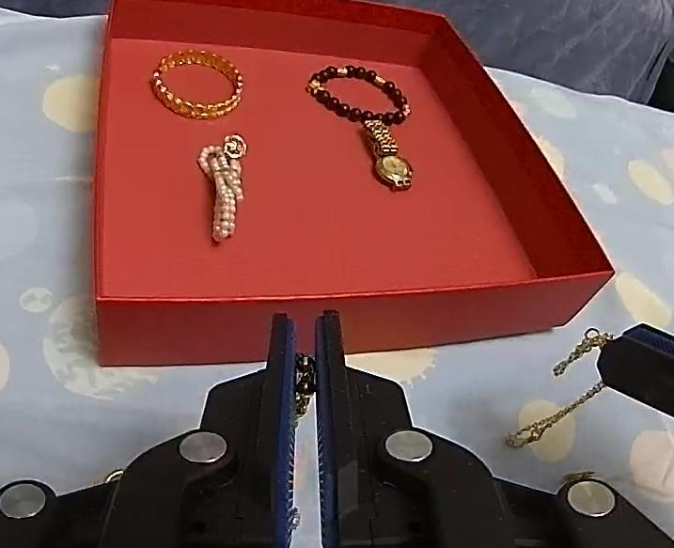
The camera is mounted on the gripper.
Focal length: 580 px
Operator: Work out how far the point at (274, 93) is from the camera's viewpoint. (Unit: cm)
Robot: 35.4cm
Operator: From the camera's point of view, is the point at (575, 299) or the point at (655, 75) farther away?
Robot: The point at (655, 75)
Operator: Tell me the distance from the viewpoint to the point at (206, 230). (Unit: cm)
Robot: 27.3cm
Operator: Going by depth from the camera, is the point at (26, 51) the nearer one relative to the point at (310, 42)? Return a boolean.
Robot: True
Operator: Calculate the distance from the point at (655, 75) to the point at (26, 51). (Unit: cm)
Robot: 120.5cm
